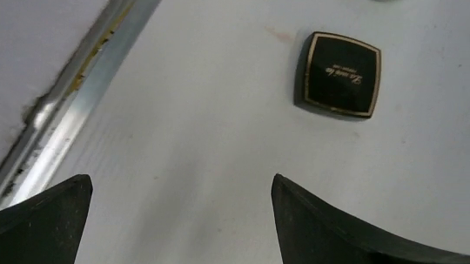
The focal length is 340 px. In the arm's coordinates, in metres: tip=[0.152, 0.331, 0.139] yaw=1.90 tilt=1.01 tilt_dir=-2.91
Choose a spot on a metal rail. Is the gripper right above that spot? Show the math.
Metal rail: pixel (90, 63)
Spot straight below the gripper: (162, 185)
Gap right in the picture ≈ -0.061 m
Gap up in the picture ≈ 0.098 m
Picture right, in the arm's axes = (cos(yaw), sin(yaw)) = (cos(1.90), sin(1.90)) = (-0.323, 0.946)
Picture up, in the arm's axes = (-sin(yaw), cos(yaw)) = (-0.946, -0.323)
Move = gap right × picture right + gap up × picture up = -0.061 × (-0.323, 0.946) + 0.098 × (-0.946, -0.323) = (-0.073, -0.089) m
Goal = tip + move = (0.152, 0.331) + (-0.073, -0.089) = (0.079, 0.242) m
Distance to move = √((-0.073)² + (-0.089)²) = 0.115 m
Lined up (within 0.02 m)? 0.115 ≥ 0.02, so no
